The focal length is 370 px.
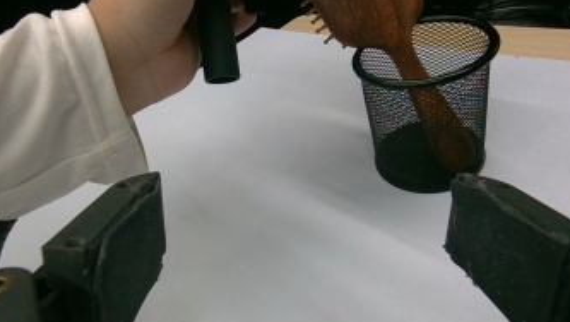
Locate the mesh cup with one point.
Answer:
(423,125)

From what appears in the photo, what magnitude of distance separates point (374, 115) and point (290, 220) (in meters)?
0.104

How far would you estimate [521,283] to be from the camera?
0.074 m

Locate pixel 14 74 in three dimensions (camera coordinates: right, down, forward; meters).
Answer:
(-0.133, -0.043, 0.178)

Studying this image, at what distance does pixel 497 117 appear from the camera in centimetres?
31.9

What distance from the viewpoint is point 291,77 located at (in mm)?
480

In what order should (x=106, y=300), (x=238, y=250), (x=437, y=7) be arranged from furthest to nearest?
(x=437, y=7)
(x=238, y=250)
(x=106, y=300)

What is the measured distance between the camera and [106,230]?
0.065 meters

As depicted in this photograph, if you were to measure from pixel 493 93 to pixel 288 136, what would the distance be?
0.195 m

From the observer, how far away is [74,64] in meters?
0.186

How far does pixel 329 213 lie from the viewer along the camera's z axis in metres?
0.293

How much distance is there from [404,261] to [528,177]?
0.109 m

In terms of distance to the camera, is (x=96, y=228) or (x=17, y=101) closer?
(x=96, y=228)

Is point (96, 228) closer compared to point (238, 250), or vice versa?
point (96, 228)

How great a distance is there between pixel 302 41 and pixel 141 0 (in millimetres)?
377

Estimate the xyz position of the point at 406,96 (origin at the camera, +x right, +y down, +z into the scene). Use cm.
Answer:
(7.4, -3.9, 22.9)

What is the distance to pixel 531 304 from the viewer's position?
0.072 meters

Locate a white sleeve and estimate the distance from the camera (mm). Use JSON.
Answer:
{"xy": [5, 125], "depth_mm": 179}

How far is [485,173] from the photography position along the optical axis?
27.8cm
